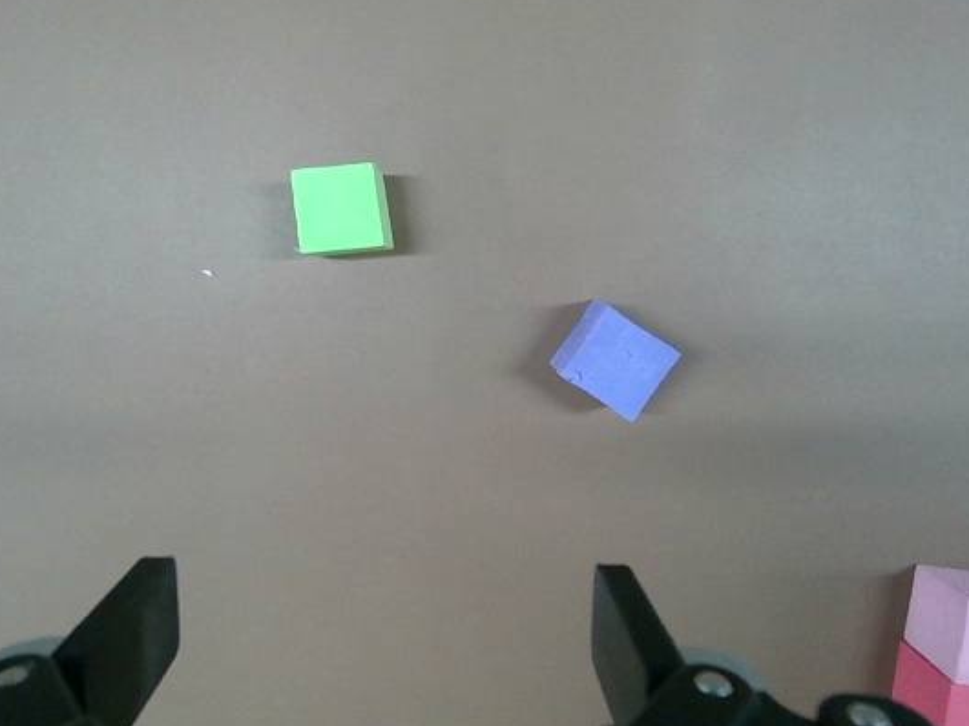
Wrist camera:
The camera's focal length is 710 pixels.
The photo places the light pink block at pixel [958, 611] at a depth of five hundred one millimetres.
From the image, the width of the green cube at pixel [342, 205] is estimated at sixty-three millimetres.
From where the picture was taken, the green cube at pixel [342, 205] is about four hundred ninety-four millimetres away.
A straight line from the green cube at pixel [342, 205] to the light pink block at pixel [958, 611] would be five hundred twenty-five millimetres long.
